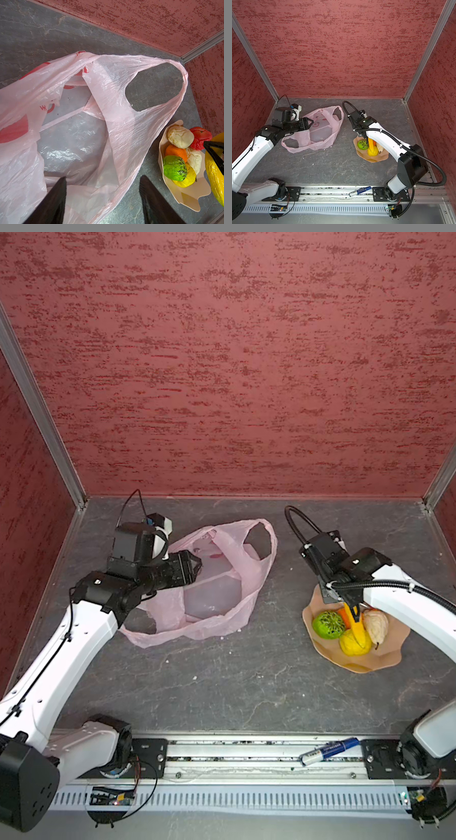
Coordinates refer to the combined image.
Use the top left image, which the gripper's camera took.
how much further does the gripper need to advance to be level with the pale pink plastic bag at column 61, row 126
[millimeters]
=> About 201 mm.
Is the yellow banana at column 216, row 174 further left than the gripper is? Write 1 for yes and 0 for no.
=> 0
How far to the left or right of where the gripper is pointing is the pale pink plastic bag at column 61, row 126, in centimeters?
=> Left: 9.9 cm.
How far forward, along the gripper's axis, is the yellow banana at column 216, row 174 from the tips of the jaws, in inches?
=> About 4.9 in.
